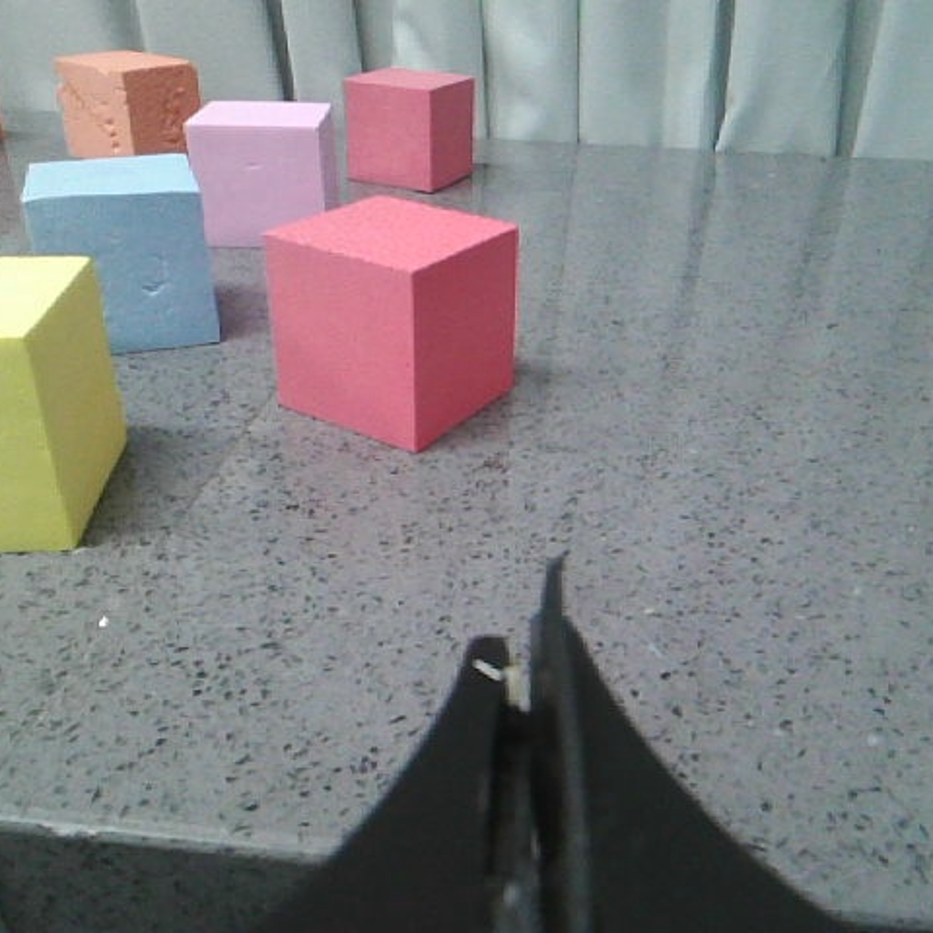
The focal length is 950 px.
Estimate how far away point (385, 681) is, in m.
0.219
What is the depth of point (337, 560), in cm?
25.8
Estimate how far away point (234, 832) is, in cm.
18.3
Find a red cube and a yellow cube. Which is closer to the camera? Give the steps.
Red cube: at (391, 292), depth ≈ 28.6 cm
Yellow cube: at (6, 407), depth ≈ 23.6 cm
Depths: 23.6 < 28.6
Closer: yellow cube
